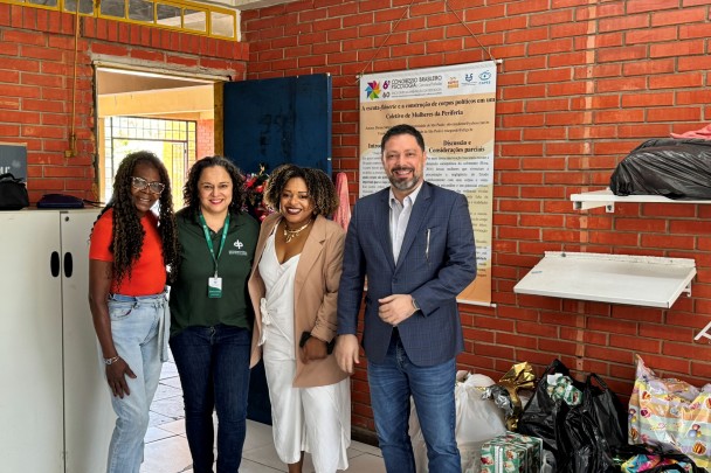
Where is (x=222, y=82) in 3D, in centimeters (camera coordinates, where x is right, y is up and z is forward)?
(-88, 102, 488)

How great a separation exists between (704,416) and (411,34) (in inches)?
95.5

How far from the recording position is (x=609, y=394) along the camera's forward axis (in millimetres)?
3191

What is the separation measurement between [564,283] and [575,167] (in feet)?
2.04

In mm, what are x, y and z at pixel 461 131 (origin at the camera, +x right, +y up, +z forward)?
(556, 553, 3861)

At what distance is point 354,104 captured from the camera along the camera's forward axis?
4.37 m

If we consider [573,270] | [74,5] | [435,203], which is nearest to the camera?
[435,203]

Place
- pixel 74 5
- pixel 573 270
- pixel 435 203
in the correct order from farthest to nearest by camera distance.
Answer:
pixel 74 5 > pixel 573 270 > pixel 435 203

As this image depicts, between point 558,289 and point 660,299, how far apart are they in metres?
0.42

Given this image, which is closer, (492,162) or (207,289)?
(207,289)

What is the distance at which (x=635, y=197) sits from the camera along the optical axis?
2.86m

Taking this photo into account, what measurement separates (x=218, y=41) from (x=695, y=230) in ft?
10.2

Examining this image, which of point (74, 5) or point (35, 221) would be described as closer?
point (35, 221)

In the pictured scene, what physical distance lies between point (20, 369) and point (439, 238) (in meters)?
2.06

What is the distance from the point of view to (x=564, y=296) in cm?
308

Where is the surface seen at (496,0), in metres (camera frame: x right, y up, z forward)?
(0.71, 1.19, 3.71)

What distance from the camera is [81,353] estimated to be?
3613mm

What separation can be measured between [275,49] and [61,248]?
6.54 feet

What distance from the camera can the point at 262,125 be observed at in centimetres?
466

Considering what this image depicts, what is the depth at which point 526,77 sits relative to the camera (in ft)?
11.9

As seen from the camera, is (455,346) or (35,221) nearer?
(455,346)

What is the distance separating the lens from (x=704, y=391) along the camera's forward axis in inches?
118

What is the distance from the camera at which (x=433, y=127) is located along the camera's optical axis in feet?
13.1
